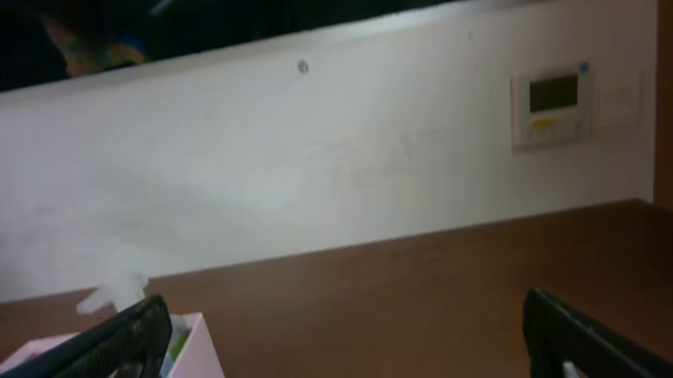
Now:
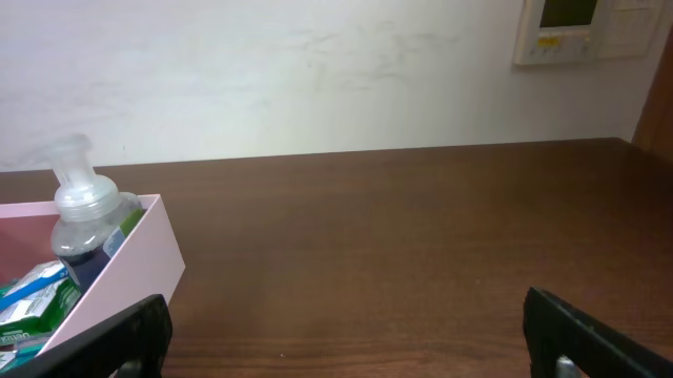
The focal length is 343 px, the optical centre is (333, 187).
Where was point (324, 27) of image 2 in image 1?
[336, 137]
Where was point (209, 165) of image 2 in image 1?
[242, 269]
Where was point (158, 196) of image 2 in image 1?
[200, 315]
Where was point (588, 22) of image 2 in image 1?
[574, 103]
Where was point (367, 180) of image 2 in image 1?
[392, 271]
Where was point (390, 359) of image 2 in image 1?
out of view
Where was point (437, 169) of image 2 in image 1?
[460, 253]
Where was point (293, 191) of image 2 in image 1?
[323, 290]
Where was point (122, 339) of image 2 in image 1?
on the gripper
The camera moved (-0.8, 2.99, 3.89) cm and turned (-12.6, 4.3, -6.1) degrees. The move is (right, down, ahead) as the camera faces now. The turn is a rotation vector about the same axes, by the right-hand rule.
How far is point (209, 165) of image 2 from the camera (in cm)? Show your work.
Match in image 1: (242, 269)
Lens distortion: small
Corrected for the turn = (242, 269) rotated by (12.6, -4.3, 6.1) degrees = (212, 182)
Parallax in y = 182 - 165 = 17 px
Pixels from centre = 182 - 187 = -5 px
Depth = (focal length * move down - pixels from centre * move ahead) / parallax = (343 * 2.99 - (-5) * 3.89) / 17 = (1025.57 - (-19.45)) / 17 = 1045.02 / 17 = 61.5 cm
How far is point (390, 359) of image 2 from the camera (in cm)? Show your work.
Match in image 1: out of view, so can't triangulate
Depth by eye ≈ 26.4 cm
